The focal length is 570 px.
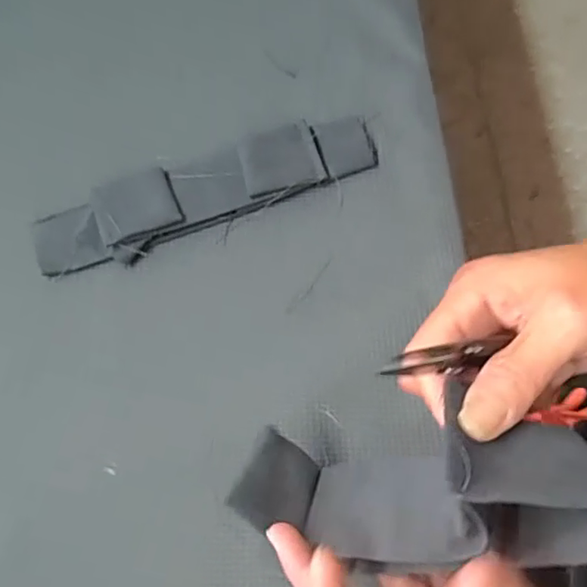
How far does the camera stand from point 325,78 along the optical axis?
41.6cm

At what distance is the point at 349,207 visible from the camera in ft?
1.238

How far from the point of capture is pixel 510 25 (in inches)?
56.49

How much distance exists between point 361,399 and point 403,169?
15.9 cm

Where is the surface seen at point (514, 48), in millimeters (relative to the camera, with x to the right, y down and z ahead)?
(542, -603, 1408)

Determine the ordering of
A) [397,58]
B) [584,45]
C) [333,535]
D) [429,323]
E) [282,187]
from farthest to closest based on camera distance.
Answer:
[584,45]
[397,58]
[282,187]
[333,535]
[429,323]

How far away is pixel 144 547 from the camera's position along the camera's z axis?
337mm

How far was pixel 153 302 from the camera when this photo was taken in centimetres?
38.5

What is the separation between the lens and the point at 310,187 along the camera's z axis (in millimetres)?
379

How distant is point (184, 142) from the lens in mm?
673

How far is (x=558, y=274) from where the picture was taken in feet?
0.664

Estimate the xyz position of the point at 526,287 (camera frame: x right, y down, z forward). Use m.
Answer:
(0.085, -0.002, 0.208)

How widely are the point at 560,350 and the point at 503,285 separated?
31 mm

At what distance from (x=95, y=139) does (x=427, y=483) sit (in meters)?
0.595

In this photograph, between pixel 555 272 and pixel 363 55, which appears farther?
pixel 363 55

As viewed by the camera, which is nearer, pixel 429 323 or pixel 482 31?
pixel 429 323

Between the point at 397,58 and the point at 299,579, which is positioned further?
the point at 397,58

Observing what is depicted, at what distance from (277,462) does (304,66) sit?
0.289m

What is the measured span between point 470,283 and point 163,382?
0.230 meters

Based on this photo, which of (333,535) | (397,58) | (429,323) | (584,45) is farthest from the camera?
(584,45)

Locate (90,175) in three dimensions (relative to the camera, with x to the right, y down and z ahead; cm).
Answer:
(-24.6, -14.3, 69.5)

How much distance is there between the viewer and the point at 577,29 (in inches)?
55.63

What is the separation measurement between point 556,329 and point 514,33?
1.462m
